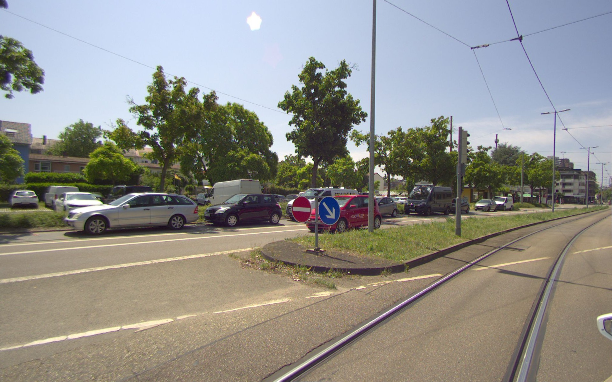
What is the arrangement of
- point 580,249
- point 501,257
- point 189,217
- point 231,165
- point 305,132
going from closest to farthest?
1. point 501,257
2. point 580,249
3. point 189,217
4. point 305,132
5. point 231,165

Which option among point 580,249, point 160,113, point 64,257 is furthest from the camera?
point 160,113

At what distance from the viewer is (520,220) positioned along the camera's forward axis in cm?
1865

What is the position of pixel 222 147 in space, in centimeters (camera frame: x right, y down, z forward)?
(-1089, -550, 3955)

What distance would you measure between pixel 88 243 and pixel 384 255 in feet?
26.7

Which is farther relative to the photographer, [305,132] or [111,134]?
[305,132]

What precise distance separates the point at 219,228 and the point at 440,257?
9.09 meters

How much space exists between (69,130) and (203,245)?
283ft

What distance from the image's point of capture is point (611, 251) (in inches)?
362

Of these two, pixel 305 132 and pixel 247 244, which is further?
pixel 305 132

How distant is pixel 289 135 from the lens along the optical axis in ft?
63.7

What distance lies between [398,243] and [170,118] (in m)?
11.1

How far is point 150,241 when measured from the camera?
371 inches

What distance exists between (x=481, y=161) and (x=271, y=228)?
144 feet

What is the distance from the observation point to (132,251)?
7554 mm

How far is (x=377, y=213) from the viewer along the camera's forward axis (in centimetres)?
1378

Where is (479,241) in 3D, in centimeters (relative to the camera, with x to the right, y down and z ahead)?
(594, 161, 1087)

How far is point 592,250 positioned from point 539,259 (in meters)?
3.10

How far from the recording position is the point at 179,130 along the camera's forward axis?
14.0 meters

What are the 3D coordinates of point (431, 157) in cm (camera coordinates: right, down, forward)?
(1287, -364, 3275)

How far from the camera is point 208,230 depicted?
41.0 feet

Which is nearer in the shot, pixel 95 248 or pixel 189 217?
pixel 95 248

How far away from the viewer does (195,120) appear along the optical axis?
13.8 meters
